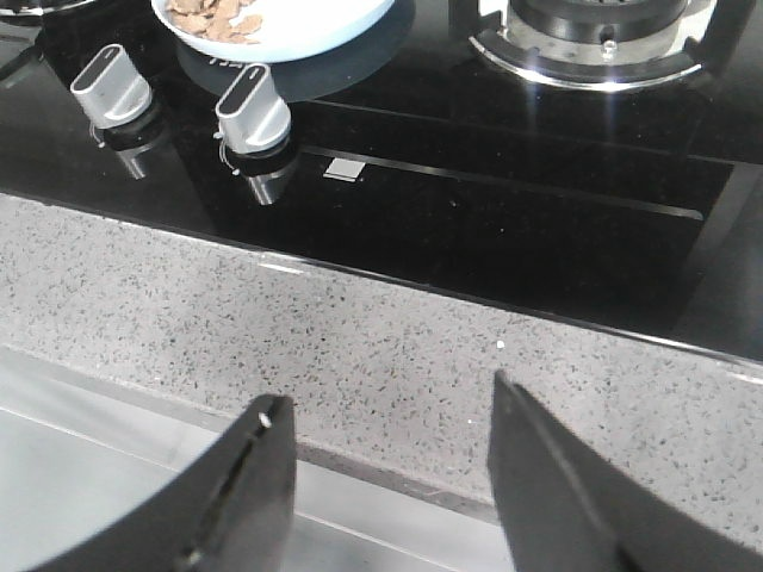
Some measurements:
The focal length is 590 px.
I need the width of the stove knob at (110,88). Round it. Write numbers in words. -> Four centimetres
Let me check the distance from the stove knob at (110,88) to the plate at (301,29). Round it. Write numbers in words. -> Thirteen centimetres
